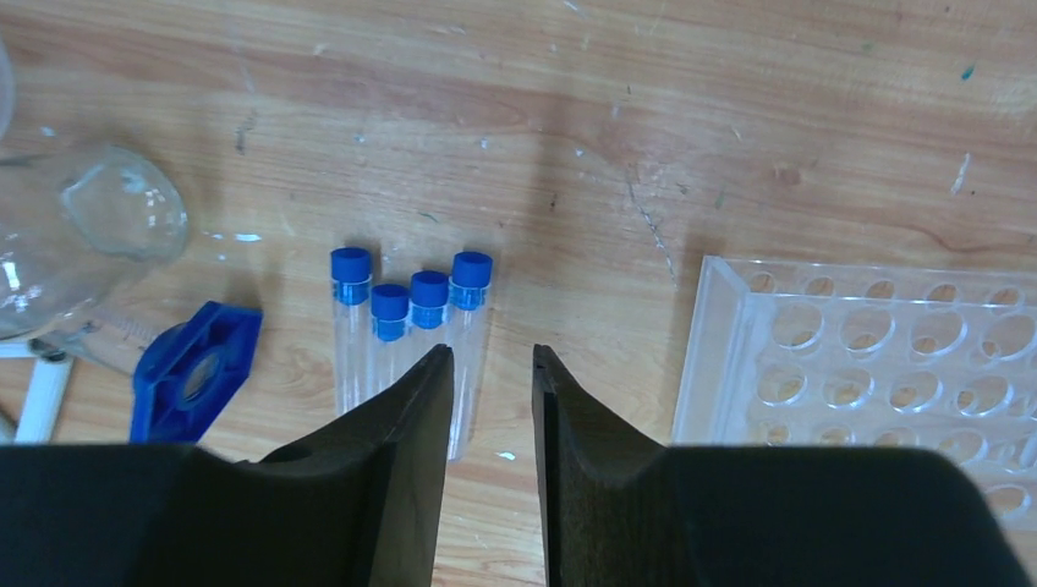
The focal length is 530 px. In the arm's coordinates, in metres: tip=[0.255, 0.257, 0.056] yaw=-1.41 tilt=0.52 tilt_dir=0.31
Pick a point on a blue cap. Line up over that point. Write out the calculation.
Blue cap: at (473, 263)
Where the gripper would land: (506, 310)
Error right in the picture ~ -0.009 m
Error up in the picture ~ 0.019 m
Picture right, in the arm's axes = (cos(yaw), sin(yaw)) = (cos(-1.41), sin(-1.41)) = (0.160, -0.987)
Picture up, in the arm's axes = (-sin(yaw), cos(yaw)) = (0.987, 0.160)
Move = error right * picture right + error up * picture up = -0.009 * (0.160, -0.987) + 0.019 * (0.987, 0.160) = (0.017, 0.012) m
Goal = tip + move = (0.255, 0.257) + (0.017, 0.012) = (0.272, 0.269) m
Distance to move = sqrt(0.017**2 + 0.012**2) = 0.021 m
Lined up to begin with (within 0.02 m)? 0.021 >= 0.02, so no
